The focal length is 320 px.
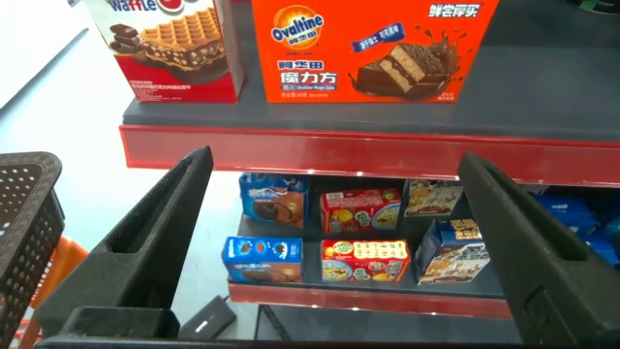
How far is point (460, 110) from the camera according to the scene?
0.898ft

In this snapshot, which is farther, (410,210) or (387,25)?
(410,210)

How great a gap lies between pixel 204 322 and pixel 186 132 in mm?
893

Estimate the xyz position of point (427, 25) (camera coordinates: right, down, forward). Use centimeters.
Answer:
(8.4, -10.9, 22.4)

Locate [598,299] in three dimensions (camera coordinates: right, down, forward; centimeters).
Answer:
(6.3, 2.6, 6.8)

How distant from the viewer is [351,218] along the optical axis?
0.600 meters

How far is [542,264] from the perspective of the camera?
80 mm

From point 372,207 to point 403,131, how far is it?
1.087ft

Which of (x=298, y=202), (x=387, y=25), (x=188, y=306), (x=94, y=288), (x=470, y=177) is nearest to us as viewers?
(x=94, y=288)

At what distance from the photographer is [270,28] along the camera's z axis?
0.748 feet

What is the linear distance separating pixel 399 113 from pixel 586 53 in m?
0.236

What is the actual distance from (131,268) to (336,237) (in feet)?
1.881

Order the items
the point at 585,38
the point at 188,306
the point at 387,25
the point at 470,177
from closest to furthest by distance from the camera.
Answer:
1. the point at 470,177
2. the point at 387,25
3. the point at 585,38
4. the point at 188,306

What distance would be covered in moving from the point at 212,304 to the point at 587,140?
1.024 metres

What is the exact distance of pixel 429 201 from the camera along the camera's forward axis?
611mm

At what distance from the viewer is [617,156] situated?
0.257 metres

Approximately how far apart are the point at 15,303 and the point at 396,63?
1.253 feet

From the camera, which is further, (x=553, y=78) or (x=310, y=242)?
(x=310, y=242)

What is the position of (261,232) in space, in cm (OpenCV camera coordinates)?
(-9.8, 10.8, 64.3)

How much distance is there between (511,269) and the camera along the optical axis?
0.304 ft

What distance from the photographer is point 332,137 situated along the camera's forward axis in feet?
0.854

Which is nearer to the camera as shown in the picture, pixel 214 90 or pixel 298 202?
pixel 214 90

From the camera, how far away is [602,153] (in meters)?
0.257
